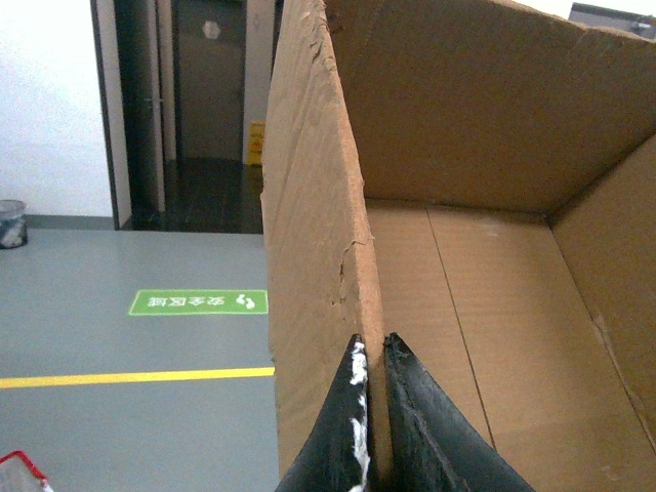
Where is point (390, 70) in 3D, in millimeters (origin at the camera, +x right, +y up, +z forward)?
(32, 116, 260)

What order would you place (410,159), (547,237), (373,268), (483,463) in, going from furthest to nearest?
(547,237)
(410,159)
(373,268)
(483,463)

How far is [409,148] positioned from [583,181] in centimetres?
18.5

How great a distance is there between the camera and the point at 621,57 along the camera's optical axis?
27.5 cm

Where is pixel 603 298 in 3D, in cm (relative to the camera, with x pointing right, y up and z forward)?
(23.8, -4.0, 37.3)

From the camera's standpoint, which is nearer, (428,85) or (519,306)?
(428,85)

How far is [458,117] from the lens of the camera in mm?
302

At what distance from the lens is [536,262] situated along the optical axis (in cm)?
39.8

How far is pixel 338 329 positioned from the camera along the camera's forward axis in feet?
0.367

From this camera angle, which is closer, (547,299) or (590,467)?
(590,467)

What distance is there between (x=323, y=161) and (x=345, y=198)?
0.100 feet

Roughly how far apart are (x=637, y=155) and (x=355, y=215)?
0.353 meters

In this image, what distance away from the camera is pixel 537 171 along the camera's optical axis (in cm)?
36.5

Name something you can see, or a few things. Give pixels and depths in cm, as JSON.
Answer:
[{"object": "box", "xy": [491, 204], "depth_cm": 40.6}]

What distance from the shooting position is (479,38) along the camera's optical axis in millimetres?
250

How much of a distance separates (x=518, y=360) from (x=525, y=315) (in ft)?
0.151

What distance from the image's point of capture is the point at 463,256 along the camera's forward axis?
1.222 feet

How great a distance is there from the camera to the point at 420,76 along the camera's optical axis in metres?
0.267
